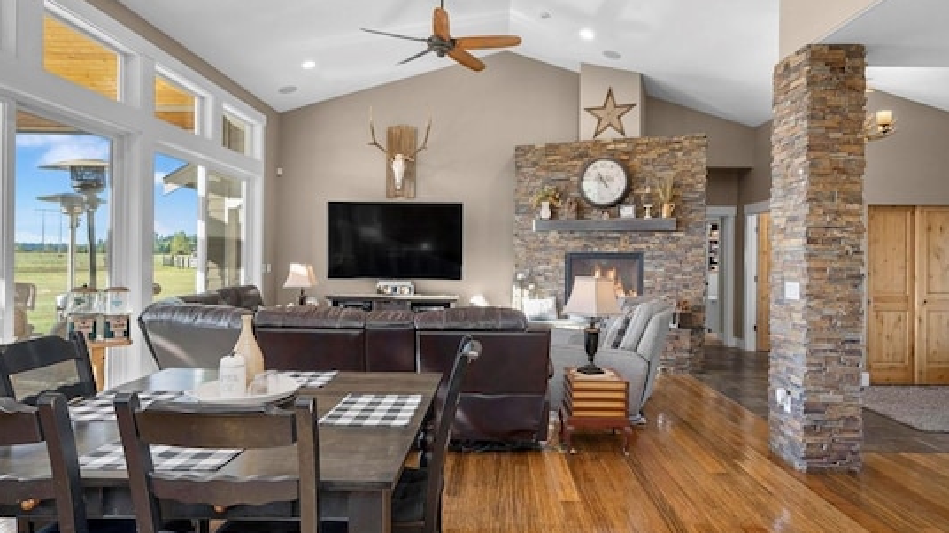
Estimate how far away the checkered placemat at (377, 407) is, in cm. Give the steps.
Endpoints: (328, 410), (417, 409)
Real span ≈ 30.8 cm
Apparent span = √((417 - 328)² + (410 - 409)²) = 89 px
Focal length ≈ 580 px
Depth = focal length · real span / apparent span = 580 · 30.8 / 89 = 200.7 cm
